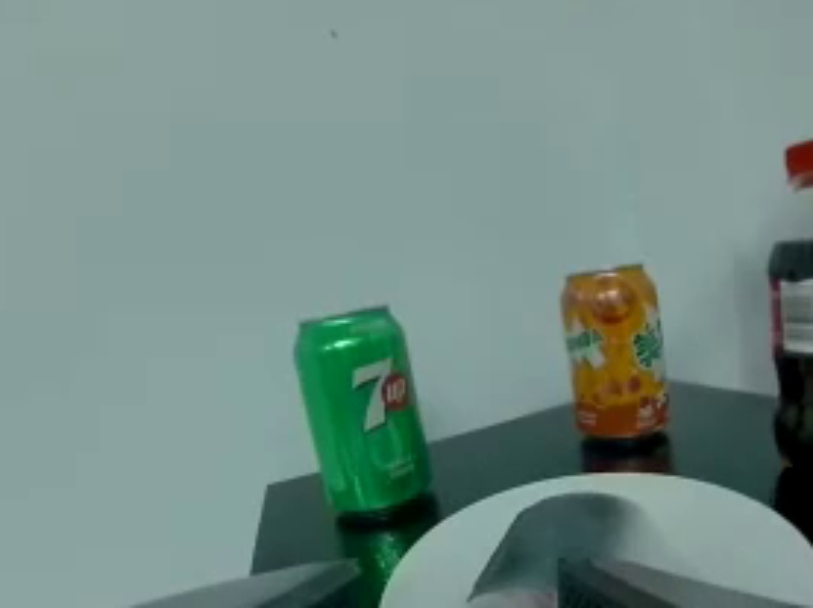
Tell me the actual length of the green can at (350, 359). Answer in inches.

roughly 4.4 in

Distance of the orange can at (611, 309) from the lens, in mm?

roughly 266 mm

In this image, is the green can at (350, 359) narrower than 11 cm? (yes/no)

yes

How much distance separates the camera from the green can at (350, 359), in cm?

roughly 22.8 cm

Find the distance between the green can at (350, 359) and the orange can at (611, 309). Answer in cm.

roughly 15.9 cm

